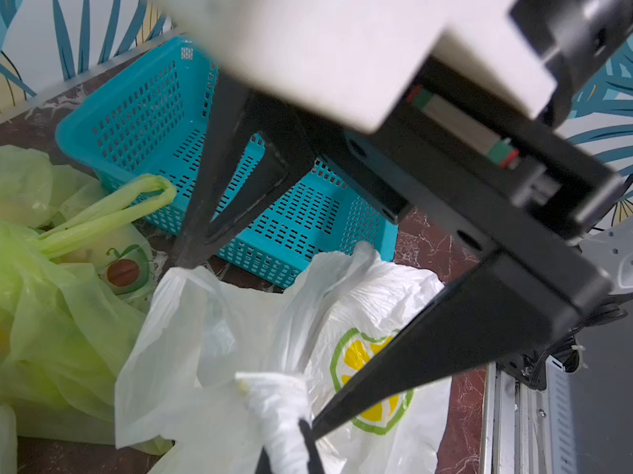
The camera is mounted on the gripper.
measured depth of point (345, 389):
9.9 cm
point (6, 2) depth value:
37.2 cm
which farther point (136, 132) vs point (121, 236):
point (136, 132)
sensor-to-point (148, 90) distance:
39.7 cm
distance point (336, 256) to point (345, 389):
5.5 cm
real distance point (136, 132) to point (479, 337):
43.3 cm
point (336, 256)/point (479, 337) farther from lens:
point (336, 256)
